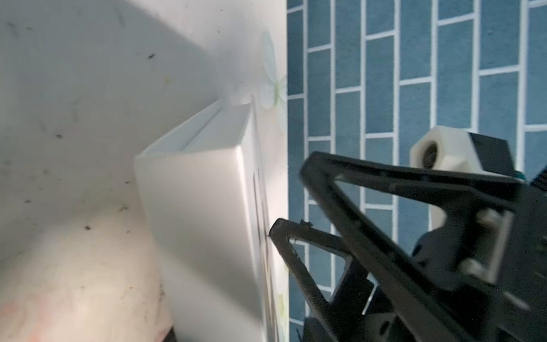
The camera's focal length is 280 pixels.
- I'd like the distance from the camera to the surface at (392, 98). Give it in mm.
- about 392 mm
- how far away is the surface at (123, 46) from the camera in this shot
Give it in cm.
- about 13.5 cm
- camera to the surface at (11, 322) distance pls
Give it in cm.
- about 9.3 cm
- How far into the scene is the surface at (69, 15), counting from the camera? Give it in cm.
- about 11.0 cm
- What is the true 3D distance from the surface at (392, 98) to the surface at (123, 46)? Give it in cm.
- about 35.1 cm
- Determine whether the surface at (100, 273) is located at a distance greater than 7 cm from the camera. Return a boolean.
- true
